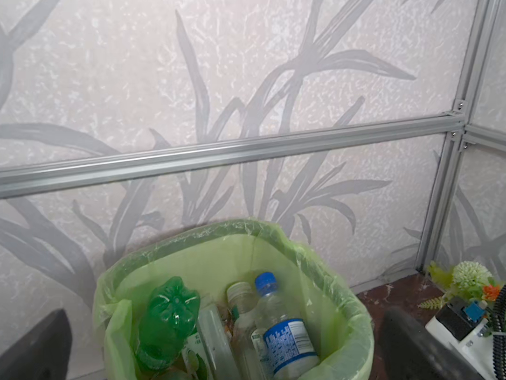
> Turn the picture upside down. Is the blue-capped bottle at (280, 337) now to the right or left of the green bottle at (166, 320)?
left
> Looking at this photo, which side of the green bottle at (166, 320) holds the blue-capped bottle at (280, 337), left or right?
right
